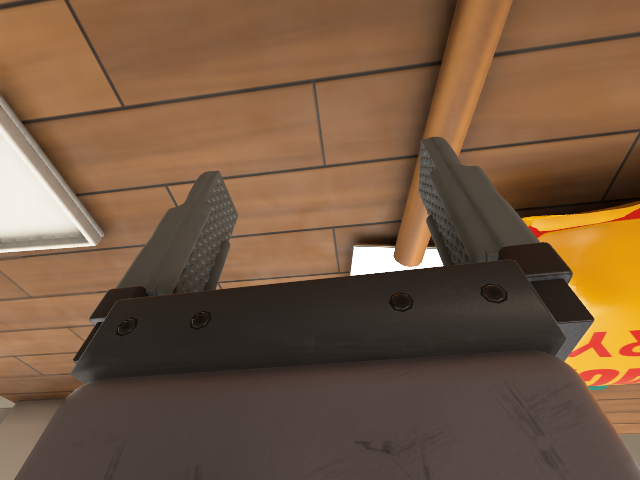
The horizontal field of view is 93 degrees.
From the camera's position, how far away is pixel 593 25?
172 millimetres

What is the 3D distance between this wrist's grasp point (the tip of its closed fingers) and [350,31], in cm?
9.6

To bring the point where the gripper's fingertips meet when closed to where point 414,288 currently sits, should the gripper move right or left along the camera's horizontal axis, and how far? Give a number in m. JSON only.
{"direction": "right", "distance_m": 0.019}

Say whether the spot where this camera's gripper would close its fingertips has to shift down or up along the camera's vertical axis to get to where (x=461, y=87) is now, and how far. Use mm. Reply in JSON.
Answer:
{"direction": "up", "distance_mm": 56}

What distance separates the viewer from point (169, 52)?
18.3cm

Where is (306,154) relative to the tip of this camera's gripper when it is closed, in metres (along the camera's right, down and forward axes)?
(-0.010, -0.034, 0.075)

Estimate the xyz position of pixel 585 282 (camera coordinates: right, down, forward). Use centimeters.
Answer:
(20.6, 3.3, 23.5)

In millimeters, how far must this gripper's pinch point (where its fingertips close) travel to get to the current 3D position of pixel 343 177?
91

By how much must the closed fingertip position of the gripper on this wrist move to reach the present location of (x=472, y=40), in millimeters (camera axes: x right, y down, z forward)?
(78, -73, 6)

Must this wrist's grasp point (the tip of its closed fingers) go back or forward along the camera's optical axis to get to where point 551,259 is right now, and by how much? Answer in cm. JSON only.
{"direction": "back", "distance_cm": 7.8}

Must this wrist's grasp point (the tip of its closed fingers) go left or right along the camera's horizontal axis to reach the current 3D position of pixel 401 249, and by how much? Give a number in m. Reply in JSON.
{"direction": "right", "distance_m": 0.069}

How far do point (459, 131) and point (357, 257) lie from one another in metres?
0.134

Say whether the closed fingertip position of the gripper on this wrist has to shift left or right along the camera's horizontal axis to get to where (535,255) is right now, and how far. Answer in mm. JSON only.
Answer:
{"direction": "right", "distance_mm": 53}

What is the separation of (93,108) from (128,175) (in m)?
0.051

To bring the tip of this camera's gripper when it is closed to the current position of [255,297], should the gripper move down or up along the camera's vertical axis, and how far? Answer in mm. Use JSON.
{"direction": "down", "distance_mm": 42}

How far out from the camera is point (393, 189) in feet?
0.801

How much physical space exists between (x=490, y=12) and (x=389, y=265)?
0.636ft

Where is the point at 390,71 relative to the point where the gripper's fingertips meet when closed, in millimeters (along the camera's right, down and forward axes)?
(43, -75, 38)

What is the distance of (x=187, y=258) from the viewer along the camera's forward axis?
4.17 inches

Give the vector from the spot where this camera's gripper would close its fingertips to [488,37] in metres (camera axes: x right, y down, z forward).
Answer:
(0.086, -0.074, 0.004)
